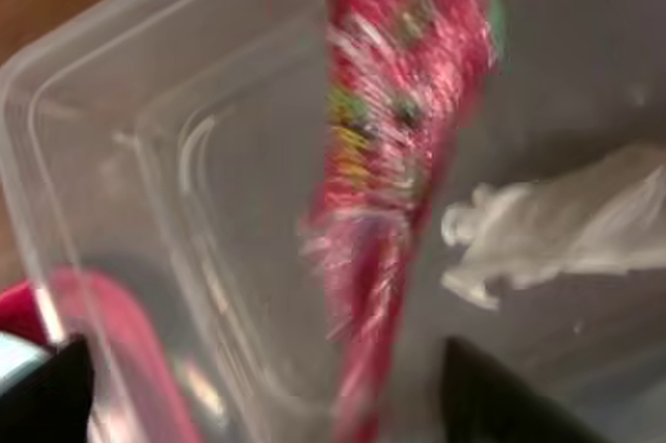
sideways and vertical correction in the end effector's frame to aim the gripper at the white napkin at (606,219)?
right by 125mm and down by 31mm
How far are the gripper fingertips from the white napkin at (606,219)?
164mm
